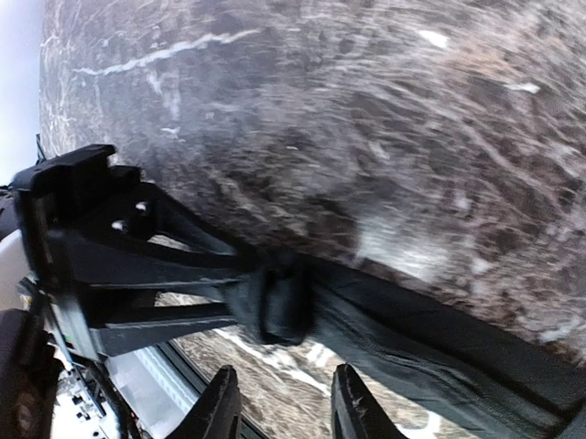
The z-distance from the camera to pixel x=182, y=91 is 15.1 cm.
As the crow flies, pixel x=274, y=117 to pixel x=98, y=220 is 8.1 cm.
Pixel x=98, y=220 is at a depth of 10.9 cm.
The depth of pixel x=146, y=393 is 39.8 cm.
